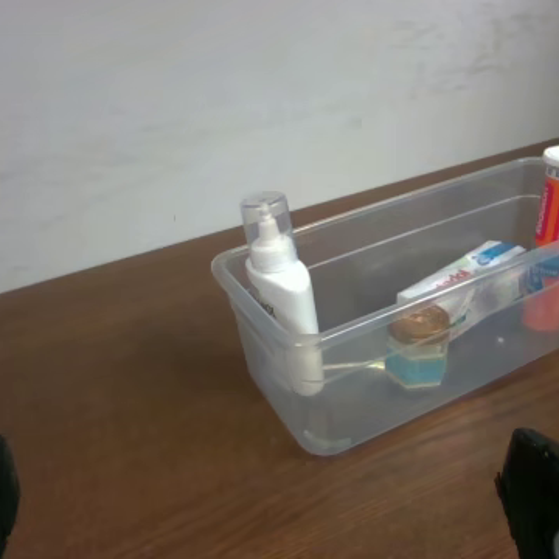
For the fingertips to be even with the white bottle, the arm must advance 8.6 in.
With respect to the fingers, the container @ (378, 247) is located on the right.
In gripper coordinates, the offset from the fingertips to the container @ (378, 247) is 3.7 in to the right, 3.4 in down and 12.3 in forward.
